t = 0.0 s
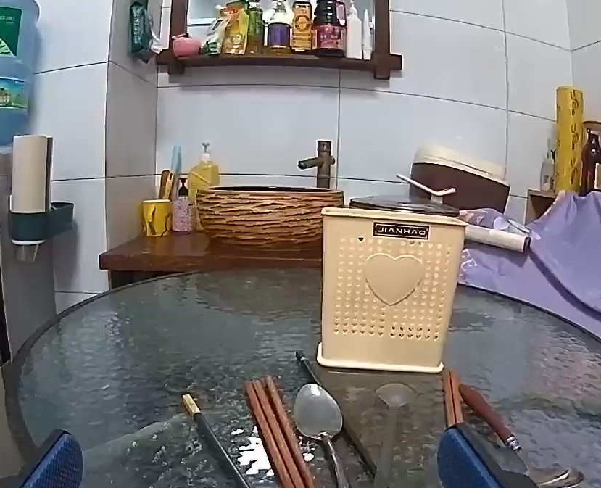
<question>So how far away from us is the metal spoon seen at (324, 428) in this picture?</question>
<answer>31.4 centimetres</answer>
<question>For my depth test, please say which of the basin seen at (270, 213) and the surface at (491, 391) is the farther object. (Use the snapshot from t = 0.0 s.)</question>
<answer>the basin seen at (270, 213)</answer>
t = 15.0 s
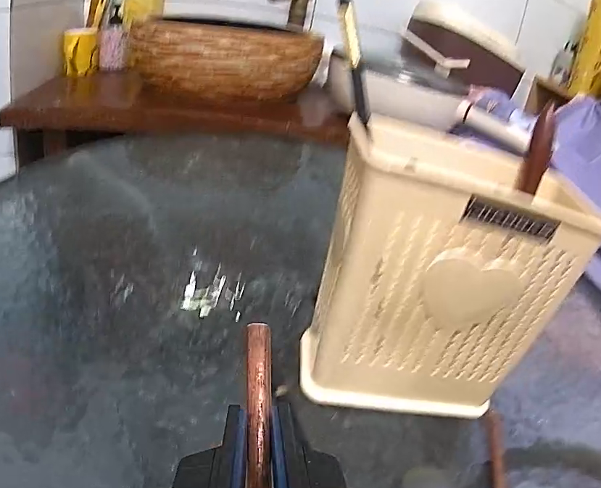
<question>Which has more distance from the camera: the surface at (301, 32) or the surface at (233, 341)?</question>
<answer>the surface at (301, 32)</answer>
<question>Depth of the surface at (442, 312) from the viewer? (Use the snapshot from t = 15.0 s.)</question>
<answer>22.1 centimetres</answer>
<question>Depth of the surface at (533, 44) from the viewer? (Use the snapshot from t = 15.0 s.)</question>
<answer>111.5 centimetres</answer>
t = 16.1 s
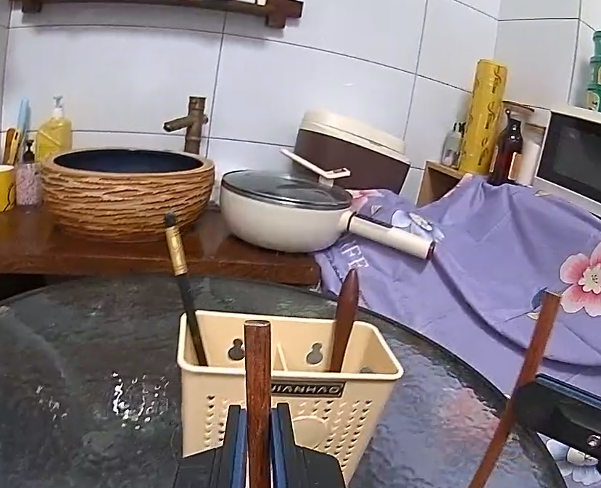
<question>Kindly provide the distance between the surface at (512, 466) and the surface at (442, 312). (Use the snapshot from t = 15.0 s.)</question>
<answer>12.8 centimetres</answer>
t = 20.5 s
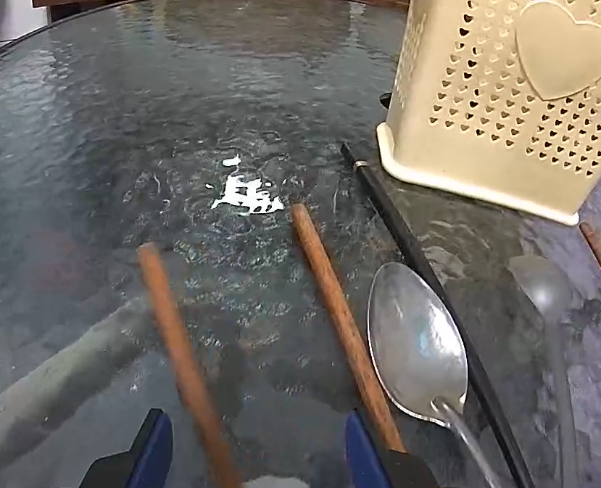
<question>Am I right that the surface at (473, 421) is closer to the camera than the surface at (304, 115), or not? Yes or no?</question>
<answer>yes</answer>
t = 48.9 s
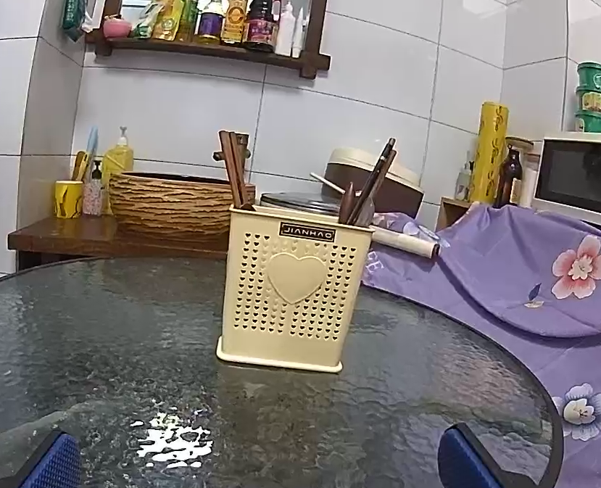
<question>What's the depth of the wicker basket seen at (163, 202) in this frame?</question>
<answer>96.8 centimetres</answer>
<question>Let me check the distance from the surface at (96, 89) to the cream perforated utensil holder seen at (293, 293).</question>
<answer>119.0 centimetres</answer>
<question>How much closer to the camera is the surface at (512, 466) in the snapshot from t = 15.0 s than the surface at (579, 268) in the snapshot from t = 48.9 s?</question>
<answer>62.2 centimetres</answer>
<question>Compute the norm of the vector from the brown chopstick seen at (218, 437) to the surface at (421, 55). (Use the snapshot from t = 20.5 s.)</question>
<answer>18.3 centimetres</answer>
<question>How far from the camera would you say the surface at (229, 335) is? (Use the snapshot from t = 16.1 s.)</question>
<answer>31.2 centimetres</answer>
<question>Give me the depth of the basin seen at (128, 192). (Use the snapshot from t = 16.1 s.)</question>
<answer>75.8 centimetres</answer>
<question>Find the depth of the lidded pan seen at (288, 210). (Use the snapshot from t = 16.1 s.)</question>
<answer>83.9 centimetres</answer>
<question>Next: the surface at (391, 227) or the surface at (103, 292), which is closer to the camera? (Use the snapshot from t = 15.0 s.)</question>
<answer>the surface at (391, 227)</answer>
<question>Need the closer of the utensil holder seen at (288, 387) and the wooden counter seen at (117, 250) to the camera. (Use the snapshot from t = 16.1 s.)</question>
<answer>the utensil holder</answer>
